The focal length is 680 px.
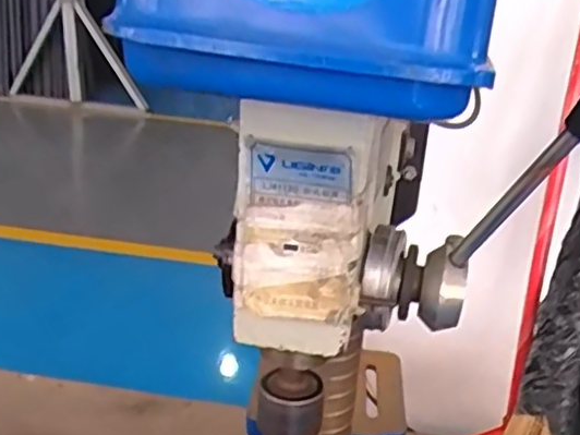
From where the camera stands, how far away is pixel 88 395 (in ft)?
4.213

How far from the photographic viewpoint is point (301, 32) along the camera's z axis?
318mm

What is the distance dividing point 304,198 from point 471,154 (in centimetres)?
82.0

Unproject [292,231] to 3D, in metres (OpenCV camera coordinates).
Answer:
(0.002, 0.009, 0.428)

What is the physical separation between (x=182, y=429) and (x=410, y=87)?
3.383 feet

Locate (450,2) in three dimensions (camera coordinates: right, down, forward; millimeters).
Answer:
(74, -97, 317)

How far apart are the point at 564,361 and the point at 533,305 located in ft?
0.377

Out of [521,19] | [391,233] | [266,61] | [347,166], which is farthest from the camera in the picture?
[521,19]

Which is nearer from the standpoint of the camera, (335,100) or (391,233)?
(335,100)

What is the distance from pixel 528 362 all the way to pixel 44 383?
35.05 inches

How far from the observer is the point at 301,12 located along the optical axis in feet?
1.045

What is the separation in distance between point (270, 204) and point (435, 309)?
0.140 m

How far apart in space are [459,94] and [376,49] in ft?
0.172

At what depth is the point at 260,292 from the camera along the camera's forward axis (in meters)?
0.438

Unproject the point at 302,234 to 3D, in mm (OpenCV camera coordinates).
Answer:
(8, 11, 427)

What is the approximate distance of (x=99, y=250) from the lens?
2.474m

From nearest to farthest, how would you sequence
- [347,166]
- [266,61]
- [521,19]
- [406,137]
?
[266,61] → [347,166] → [406,137] → [521,19]

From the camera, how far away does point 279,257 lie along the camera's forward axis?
0.430m

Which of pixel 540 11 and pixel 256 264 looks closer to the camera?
pixel 256 264

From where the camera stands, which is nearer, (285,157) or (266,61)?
(266,61)

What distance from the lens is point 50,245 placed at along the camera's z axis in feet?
8.131

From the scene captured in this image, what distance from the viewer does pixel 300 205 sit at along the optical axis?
0.422m

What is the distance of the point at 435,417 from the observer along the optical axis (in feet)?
4.208
